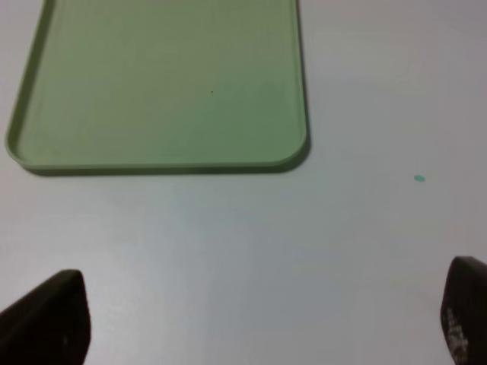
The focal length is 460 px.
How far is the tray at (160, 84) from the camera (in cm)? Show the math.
Real size ≈ 26.8 cm
Edge pixels: (20, 87), (304, 87)
Size in the image = 304 - 20 = 284 px
Depth = focal length · real size / size in the image = 460 · 26.8 / 284 = 43.4 cm
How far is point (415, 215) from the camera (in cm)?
38.0
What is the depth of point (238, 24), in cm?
48.6
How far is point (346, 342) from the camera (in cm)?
33.3
